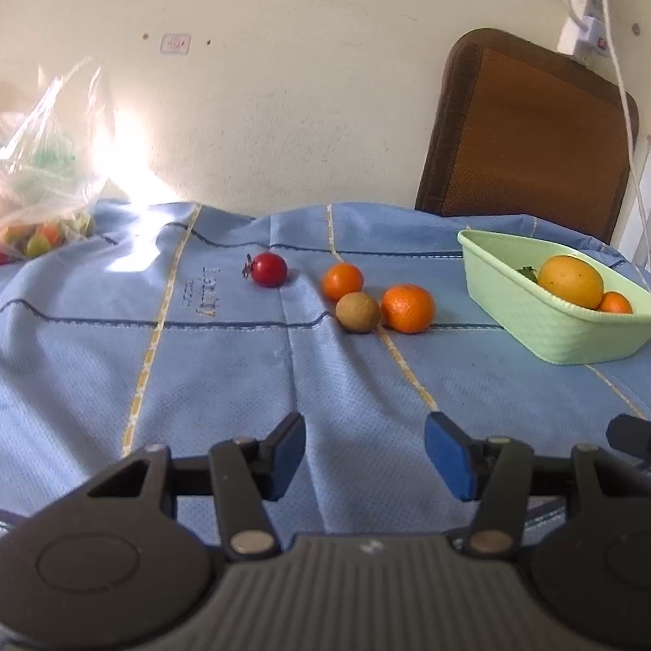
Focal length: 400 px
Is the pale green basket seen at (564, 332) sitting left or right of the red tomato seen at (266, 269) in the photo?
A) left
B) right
B)

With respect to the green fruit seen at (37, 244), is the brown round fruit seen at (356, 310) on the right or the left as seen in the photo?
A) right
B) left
A)

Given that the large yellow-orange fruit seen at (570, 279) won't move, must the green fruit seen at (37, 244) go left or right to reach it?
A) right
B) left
A)

